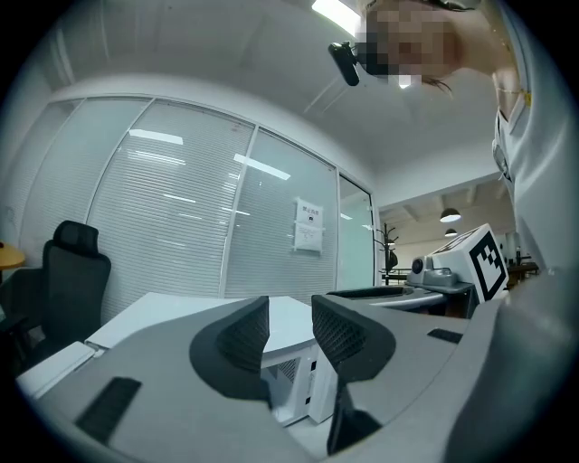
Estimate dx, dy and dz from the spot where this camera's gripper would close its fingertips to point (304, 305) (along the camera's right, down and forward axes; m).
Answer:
(0.033, 0.172, 0.269)

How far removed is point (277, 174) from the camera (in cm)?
115.2

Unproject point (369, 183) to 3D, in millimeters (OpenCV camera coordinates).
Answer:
(1310, -791, 2021)

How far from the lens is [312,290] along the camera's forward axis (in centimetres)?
115.3

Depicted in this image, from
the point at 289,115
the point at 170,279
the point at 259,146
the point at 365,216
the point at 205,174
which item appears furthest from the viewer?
the point at 365,216

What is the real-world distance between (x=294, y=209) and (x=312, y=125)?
1.30 m

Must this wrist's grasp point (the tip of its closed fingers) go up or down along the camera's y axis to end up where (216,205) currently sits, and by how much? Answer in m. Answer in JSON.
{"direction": "up", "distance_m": 0.224}

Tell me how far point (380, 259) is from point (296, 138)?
1.98m

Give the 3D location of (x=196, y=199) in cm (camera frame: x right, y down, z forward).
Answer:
(-63.0, -20.9, 79.7)

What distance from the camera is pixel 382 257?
5.926 feet

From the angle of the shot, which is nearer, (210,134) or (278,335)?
(278,335)

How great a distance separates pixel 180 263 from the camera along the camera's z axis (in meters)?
0.69

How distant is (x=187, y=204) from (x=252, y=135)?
83.5cm

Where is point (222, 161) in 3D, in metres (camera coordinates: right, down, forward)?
(-0.527, -0.532, 0.918)

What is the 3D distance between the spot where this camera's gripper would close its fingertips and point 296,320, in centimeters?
20.9

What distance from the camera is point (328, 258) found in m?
1.31

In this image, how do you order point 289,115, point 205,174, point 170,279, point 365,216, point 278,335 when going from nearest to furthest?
point 278,335 < point 170,279 < point 205,174 < point 289,115 < point 365,216

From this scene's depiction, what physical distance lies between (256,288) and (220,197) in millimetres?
692

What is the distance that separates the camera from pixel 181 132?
76.1 centimetres

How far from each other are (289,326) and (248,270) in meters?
0.74

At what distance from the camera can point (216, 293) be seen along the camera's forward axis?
0.78m

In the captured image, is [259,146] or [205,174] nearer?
[205,174]

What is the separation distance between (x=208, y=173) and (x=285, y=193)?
0.63 meters

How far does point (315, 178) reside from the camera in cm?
138.7

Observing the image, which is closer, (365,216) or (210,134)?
(210,134)

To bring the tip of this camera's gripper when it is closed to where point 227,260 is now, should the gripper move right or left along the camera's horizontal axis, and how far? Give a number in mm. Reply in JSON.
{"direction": "left", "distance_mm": 426}

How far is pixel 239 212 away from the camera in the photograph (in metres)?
0.94
